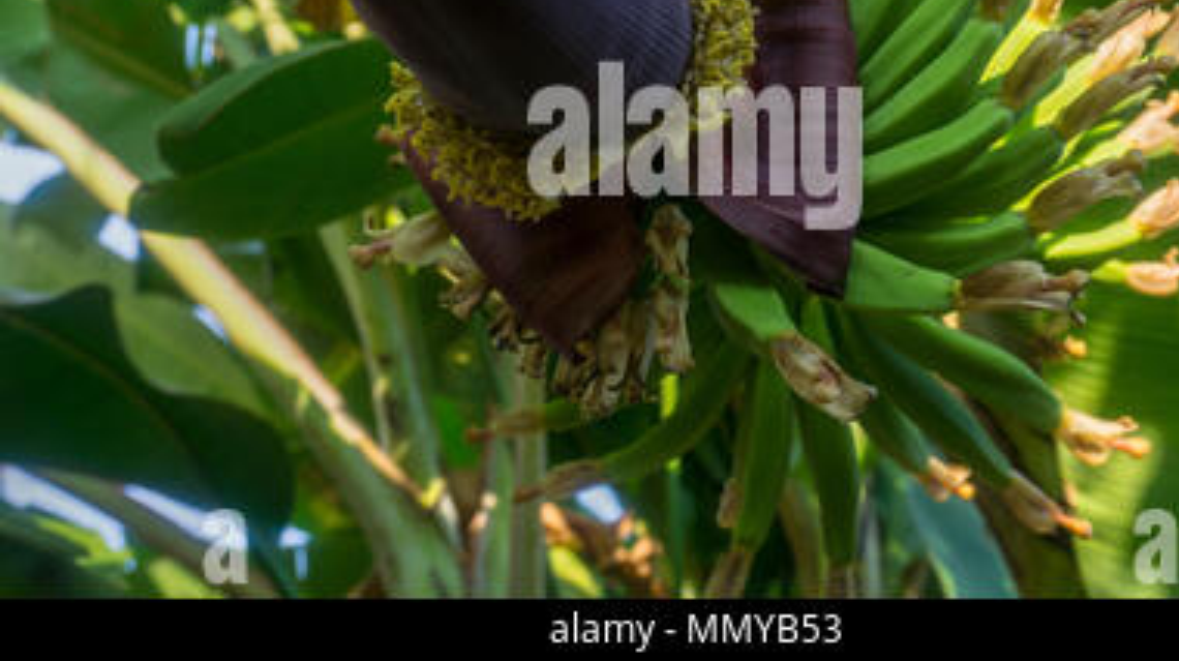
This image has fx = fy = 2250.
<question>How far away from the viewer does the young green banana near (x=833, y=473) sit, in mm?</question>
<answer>875</answer>
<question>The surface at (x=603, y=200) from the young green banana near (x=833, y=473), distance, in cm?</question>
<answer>17.1</answer>
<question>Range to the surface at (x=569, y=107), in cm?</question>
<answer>72.8</answer>
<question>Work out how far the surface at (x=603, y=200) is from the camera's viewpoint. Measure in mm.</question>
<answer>771</answer>
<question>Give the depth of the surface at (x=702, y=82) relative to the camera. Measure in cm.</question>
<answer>76.9</answer>
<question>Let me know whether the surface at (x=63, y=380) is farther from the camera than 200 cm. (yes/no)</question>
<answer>No.</answer>
